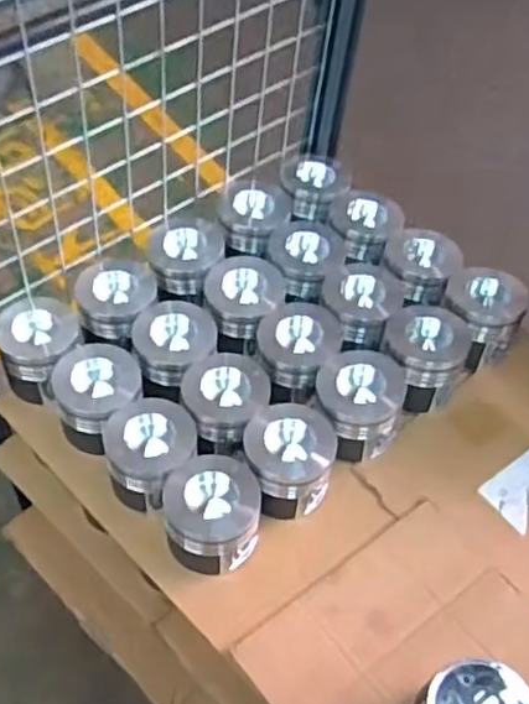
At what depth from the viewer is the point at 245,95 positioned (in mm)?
1104

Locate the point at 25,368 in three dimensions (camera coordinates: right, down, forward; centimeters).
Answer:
(-32.4, 2.7, 98.9)

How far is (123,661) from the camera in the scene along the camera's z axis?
1044mm

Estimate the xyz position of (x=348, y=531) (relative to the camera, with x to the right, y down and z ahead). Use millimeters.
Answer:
(105, 229, 909)

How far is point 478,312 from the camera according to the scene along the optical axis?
107.7 centimetres

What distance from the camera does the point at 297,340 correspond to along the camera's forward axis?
3.323 ft

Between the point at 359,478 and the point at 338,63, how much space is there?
60.0cm

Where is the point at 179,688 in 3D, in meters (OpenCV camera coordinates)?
(-0.127, 0.500, 1.010)

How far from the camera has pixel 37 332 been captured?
99.1 cm

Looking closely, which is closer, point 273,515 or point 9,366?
point 273,515

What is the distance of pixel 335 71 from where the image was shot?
3.876ft

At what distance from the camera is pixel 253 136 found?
1.162 metres

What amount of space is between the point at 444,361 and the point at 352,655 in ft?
1.335

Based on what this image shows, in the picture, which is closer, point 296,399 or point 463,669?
point 463,669

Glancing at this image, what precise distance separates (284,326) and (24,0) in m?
0.457

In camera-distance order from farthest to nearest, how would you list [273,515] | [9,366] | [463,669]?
[9,366]
[273,515]
[463,669]

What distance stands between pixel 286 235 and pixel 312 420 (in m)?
0.329

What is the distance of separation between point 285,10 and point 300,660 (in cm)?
82.6

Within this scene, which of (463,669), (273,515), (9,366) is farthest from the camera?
(9,366)

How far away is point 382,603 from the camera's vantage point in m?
0.848

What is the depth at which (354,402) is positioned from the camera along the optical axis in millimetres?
956

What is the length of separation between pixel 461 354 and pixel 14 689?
109.3cm
